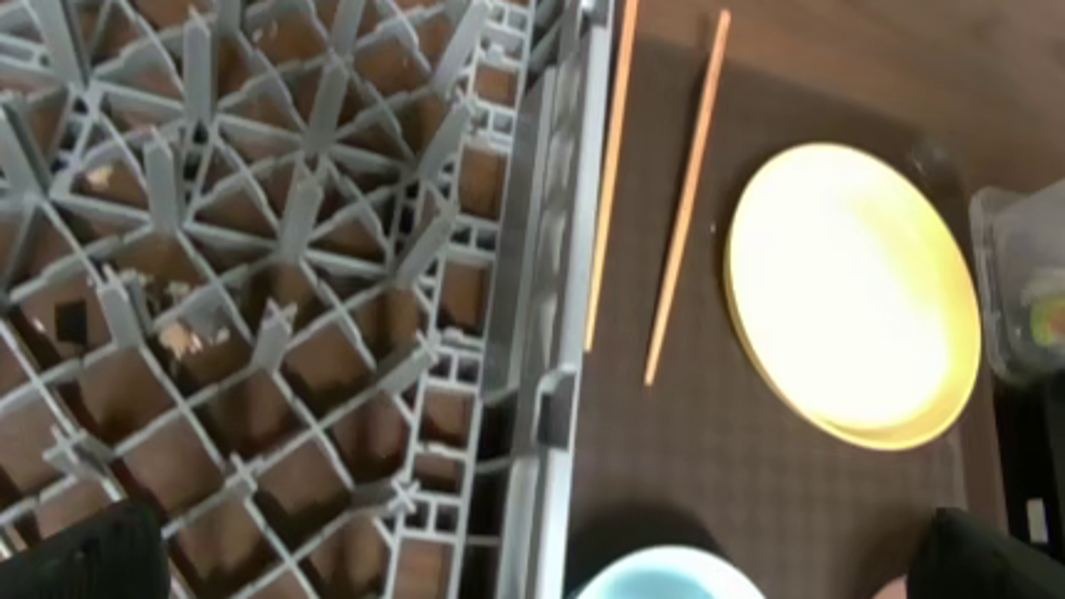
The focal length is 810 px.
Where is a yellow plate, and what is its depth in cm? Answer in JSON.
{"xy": [845, 275], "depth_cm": 49.3}
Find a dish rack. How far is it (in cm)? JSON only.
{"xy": [53, 53], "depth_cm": 32.2}
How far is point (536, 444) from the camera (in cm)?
30.9
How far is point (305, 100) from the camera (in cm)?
39.3
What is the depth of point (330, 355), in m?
0.36
